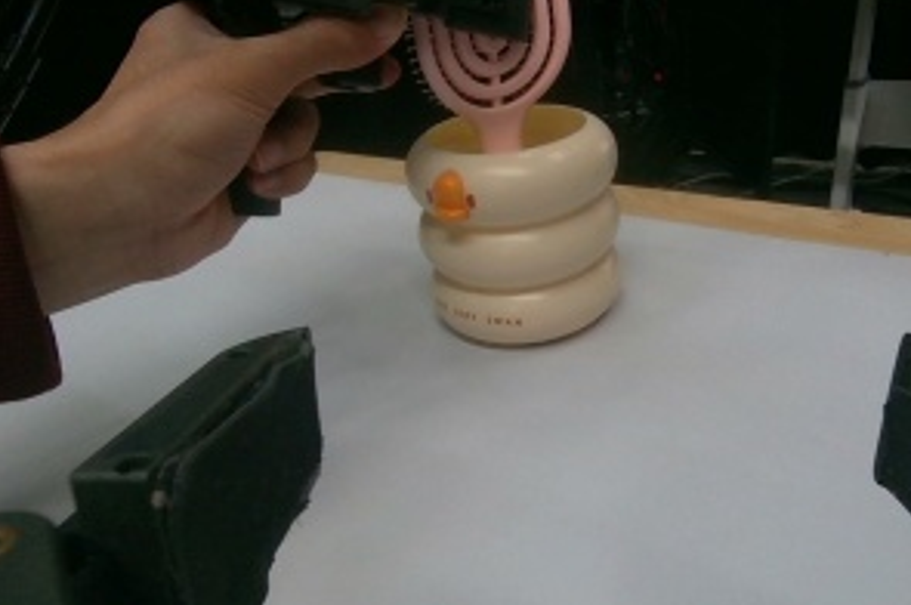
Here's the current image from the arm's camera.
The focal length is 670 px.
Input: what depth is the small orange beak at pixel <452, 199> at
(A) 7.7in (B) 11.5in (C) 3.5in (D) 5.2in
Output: (B) 11.5in
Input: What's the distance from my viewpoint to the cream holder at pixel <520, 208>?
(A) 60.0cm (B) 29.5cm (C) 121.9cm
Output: (B) 29.5cm
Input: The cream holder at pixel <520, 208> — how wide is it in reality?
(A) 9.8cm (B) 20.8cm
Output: (A) 9.8cm
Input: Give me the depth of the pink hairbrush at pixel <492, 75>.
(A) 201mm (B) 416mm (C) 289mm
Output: (C) 289mm
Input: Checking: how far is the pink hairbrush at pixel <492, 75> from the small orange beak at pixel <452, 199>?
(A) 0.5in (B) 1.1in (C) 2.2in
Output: (C) 2.2in
